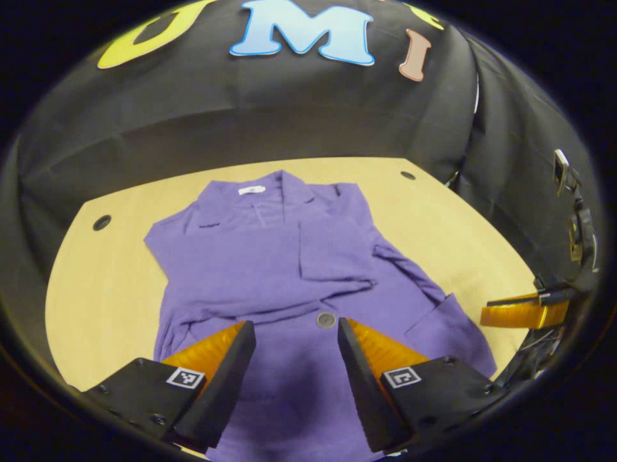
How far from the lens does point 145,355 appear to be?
0.453 feet

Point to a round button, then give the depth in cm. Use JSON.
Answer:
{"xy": [326, 319], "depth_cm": 21.4}

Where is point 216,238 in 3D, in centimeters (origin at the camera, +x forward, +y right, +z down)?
(26.8, -12.9, 1.1)

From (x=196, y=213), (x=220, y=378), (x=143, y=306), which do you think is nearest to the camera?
(x=220, y=378)

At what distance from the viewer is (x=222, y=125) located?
38.8cm

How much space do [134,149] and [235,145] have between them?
0.907ft

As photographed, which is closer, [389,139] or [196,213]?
[196,213]

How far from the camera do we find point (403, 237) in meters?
0.348

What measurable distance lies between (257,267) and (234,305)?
6.1 centimetres

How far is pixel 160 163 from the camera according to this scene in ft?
1.332

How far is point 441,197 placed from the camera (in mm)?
488

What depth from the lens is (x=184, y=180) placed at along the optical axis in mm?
438

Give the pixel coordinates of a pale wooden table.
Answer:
[104,295]

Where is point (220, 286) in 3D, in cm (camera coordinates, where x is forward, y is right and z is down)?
(20.7, -9.9, 7.1)

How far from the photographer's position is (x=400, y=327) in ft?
0.703

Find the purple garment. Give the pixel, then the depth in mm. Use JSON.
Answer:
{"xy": [271, 256], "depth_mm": 254}

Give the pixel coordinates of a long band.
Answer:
[245, 301]

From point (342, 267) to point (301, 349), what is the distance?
0.390 feet

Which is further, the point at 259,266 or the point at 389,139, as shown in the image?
the point at 389,139

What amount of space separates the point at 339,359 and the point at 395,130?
0.647 m

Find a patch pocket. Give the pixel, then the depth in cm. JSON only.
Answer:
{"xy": [445, 327], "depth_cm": 20.9}

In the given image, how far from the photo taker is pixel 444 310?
22.3cm
